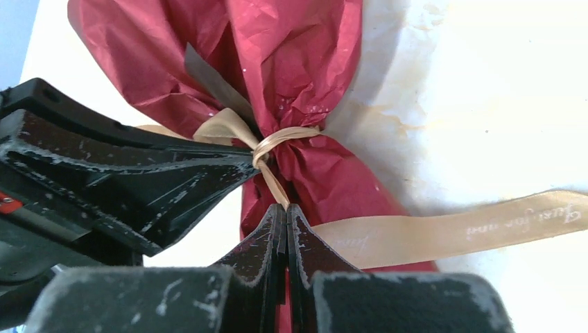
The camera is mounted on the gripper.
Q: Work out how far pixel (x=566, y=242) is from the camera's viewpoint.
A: From the viewpoint of this photo, pixel (x=566, y=242) is 17.1 centimetres away.
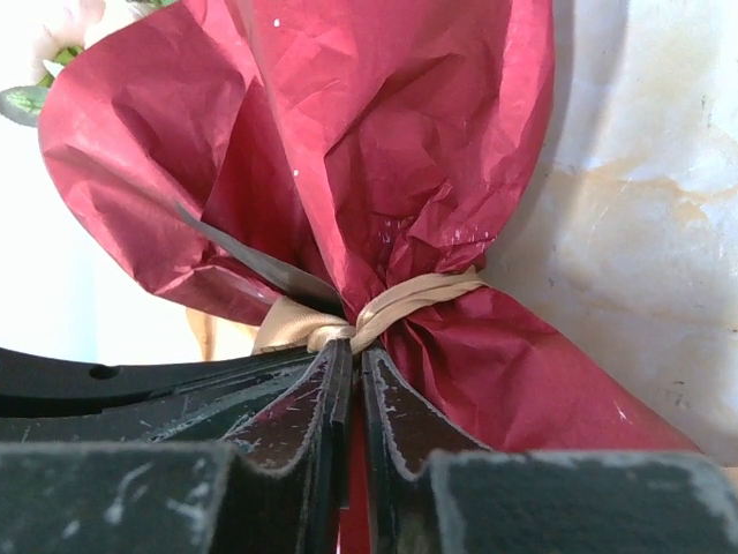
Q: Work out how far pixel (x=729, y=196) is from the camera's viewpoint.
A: From the viewpoint of this photo, pixel (x=729, y=196) is 13.5 centimetres away.
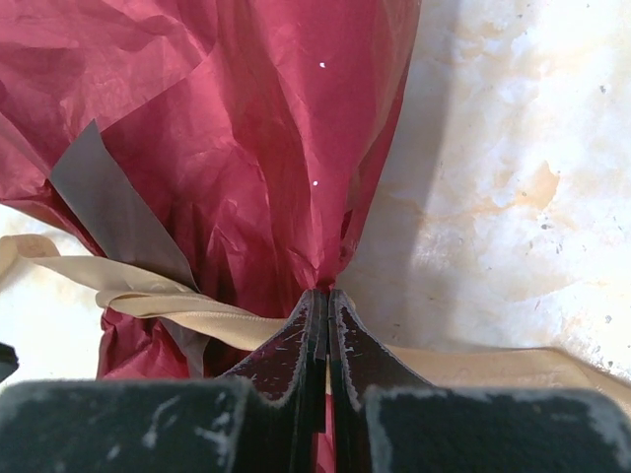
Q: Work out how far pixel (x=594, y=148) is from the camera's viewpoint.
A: From the viewpoint of this photo, pixel (x=594, y=148) is 17.1 centimetres away.
